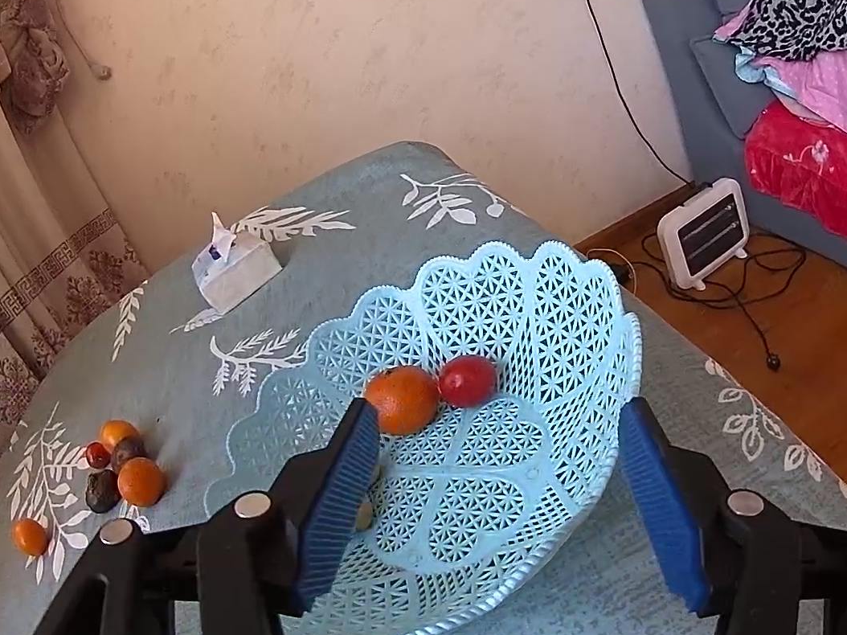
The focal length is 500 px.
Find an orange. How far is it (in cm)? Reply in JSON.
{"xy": [403, 394], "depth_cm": 24.5}
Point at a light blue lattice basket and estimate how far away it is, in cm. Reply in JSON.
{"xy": [475, 499], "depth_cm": 20.4}
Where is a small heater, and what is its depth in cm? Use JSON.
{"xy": [707, 231], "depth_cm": 133.0}
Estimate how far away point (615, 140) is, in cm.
159.1
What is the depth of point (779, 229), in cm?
134.8
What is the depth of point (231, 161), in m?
1.20
